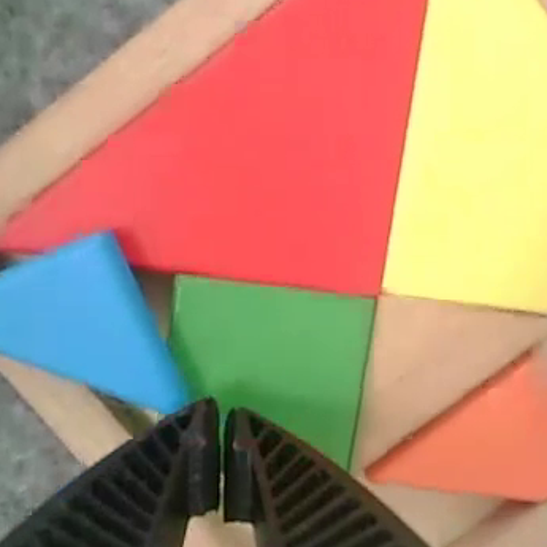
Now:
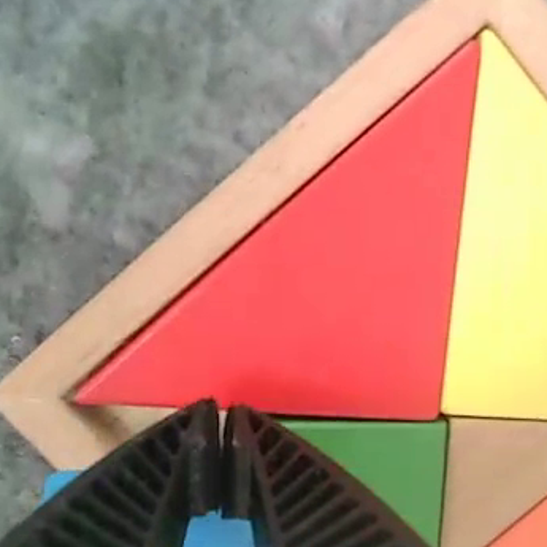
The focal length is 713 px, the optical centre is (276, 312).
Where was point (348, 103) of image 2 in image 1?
out of view
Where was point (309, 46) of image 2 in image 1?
out of view
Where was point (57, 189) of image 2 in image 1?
out of view
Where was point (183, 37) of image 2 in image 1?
out of view
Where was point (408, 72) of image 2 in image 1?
out of view
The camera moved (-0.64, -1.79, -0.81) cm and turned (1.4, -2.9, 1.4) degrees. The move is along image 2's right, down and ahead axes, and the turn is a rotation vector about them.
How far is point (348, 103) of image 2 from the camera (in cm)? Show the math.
Same point in image 1: out of view, so can't triangulate
Depth ≈ 12.6 cm
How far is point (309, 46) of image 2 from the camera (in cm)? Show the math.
Same point in image 1: out of view, so can't triangulate
Depth ≈ 13.1 cm
